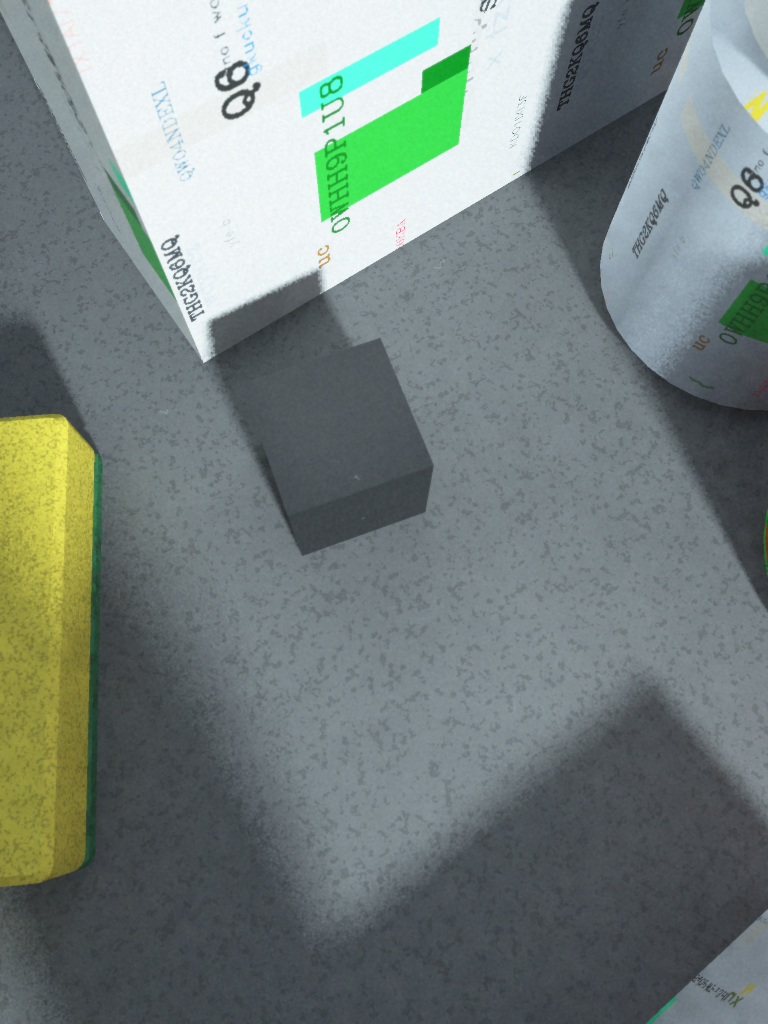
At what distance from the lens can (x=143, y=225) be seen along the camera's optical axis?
0.178 meters

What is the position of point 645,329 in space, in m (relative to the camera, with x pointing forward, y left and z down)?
(0.220, -0.072, -0.050)

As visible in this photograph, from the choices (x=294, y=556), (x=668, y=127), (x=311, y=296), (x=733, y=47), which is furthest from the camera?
(x=311, y=296)

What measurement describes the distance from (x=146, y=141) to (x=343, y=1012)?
19.4 centimetres

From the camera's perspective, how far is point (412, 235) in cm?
24.7

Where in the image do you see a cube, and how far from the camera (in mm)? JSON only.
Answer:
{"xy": [341, 445], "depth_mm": 190}

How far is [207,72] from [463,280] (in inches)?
4.32

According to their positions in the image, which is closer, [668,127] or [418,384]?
[668,127]

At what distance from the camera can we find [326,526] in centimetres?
20.2

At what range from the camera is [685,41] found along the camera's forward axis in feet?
0.818

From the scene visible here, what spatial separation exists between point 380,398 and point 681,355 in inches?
3.35

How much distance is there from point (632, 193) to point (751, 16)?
60 mm

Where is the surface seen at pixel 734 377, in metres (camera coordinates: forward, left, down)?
(0.213, -0.093, -0.036)

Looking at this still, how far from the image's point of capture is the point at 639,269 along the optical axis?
0.211 meters

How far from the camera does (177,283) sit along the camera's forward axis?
0.199 metres

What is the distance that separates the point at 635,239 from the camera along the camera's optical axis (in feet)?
0.685

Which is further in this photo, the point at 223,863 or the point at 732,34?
the point at 223,863

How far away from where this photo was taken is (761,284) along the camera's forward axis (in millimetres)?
179
